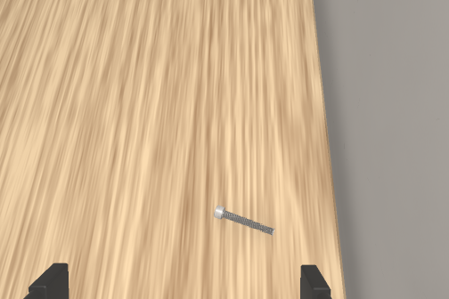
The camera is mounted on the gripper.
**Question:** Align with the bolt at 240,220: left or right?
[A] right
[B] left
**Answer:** A

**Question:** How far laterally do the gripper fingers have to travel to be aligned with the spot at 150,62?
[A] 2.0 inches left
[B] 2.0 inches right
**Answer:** A

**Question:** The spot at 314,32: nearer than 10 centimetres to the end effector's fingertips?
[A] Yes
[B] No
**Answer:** B

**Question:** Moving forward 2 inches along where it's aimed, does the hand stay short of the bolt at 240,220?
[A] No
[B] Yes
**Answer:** B

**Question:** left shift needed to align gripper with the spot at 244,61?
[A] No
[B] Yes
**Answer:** A

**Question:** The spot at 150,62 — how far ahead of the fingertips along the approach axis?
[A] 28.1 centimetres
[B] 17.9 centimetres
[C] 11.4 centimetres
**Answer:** B

